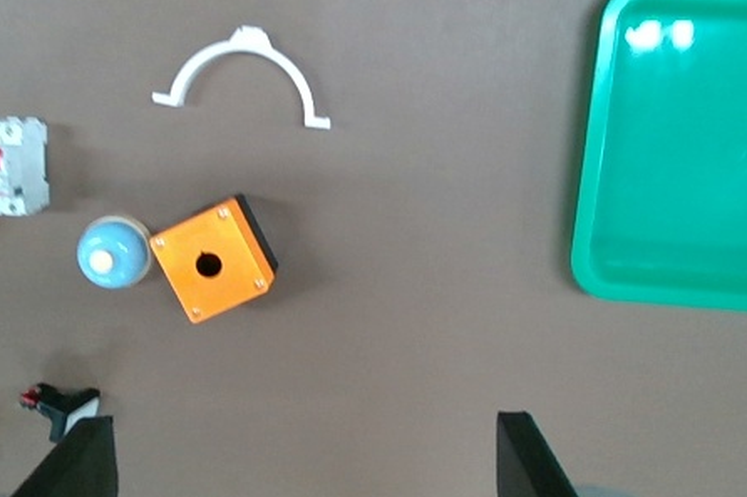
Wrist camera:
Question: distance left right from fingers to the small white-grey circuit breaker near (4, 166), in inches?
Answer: 10.3 to the left

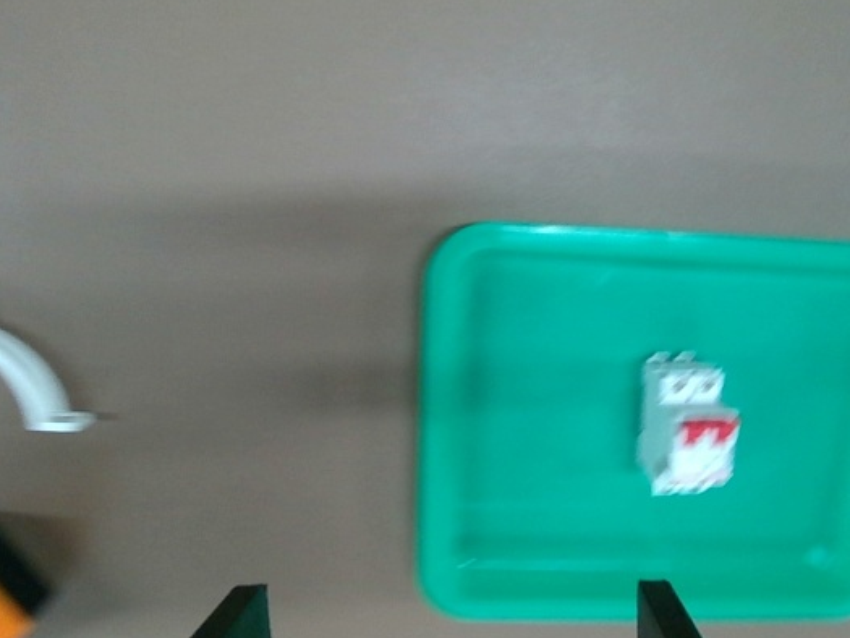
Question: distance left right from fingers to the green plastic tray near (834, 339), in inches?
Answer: 9.4 to the right

